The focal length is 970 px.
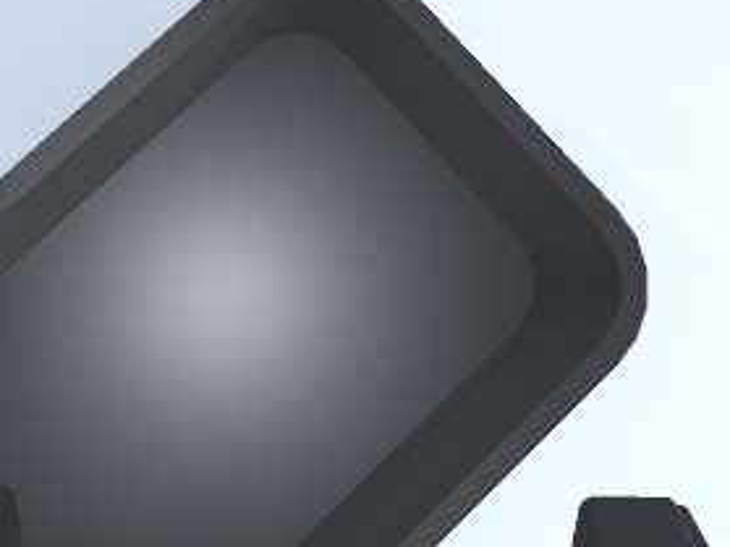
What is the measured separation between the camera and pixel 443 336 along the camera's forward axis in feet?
0.81

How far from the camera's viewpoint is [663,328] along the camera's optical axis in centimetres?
25.9

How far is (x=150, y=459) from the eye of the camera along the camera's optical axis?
23.8 cm

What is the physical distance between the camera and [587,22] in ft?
0.84

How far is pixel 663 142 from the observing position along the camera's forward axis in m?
0.26

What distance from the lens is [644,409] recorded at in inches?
10.18

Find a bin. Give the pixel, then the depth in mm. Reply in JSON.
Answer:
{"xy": [194, 352], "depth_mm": 240}

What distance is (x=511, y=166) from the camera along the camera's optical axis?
0.687 feet

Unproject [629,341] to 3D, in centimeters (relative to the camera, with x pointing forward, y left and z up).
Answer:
(19.7, -5.2, -1.3)

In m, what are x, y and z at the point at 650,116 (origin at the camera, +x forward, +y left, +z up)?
(0.259, -0.075, 0.042)

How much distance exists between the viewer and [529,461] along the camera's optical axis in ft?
0.83
